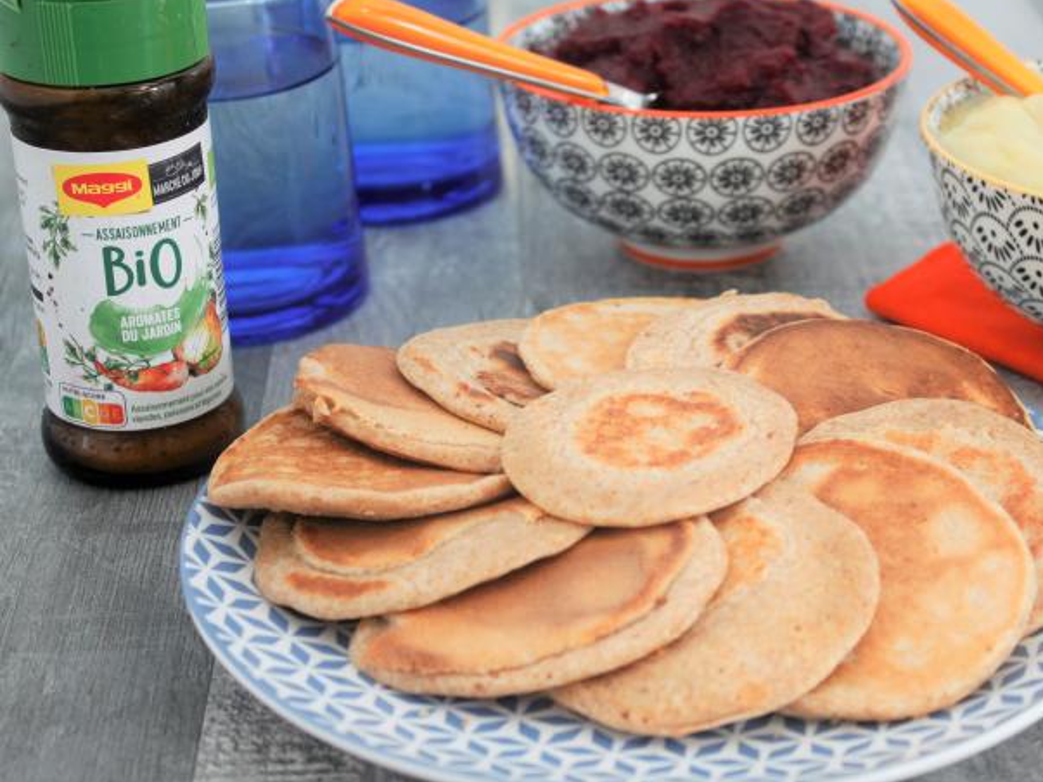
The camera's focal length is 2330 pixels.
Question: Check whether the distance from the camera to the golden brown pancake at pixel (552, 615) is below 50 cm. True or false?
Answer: False

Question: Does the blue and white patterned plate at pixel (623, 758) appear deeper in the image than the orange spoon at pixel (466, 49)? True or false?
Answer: False

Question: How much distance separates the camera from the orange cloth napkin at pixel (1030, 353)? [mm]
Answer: Approximately 814 mm

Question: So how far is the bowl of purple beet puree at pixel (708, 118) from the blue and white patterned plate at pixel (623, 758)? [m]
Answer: Approximately 0.289 m

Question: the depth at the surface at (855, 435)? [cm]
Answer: Approximately 67.5 cm

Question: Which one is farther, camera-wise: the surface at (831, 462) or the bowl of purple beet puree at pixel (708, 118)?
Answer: The bowl of purple beet puree at pixel (708, 118)

